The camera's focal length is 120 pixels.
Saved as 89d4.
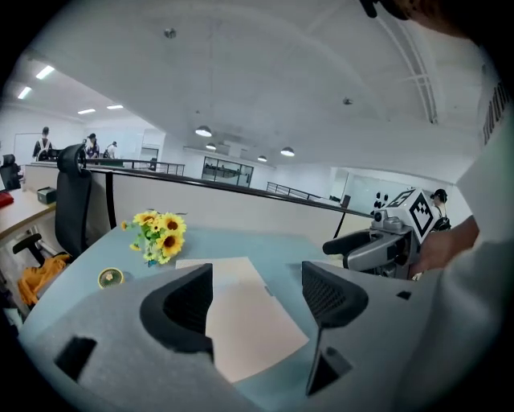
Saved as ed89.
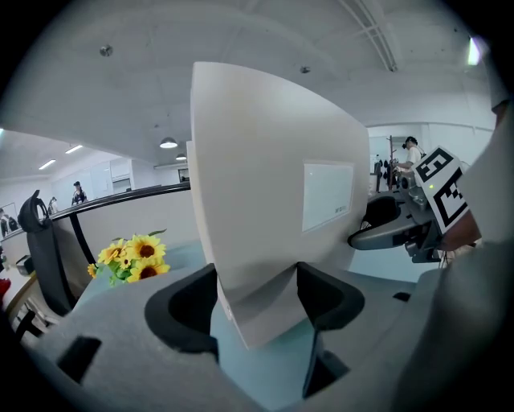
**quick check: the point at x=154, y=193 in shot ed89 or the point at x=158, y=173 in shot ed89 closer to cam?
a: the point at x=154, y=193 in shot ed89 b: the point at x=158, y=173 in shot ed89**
a

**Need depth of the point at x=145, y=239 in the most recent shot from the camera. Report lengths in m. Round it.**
0.2 m

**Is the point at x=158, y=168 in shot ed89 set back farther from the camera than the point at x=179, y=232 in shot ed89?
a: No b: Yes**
b

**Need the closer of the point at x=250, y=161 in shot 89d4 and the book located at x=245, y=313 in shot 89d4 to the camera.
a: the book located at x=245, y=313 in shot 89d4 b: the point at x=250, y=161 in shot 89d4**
a

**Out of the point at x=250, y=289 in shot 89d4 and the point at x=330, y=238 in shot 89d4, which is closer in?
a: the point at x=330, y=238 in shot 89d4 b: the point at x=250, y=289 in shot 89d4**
b

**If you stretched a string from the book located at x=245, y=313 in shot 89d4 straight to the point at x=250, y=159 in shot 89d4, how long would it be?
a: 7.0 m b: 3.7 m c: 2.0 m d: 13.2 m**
a

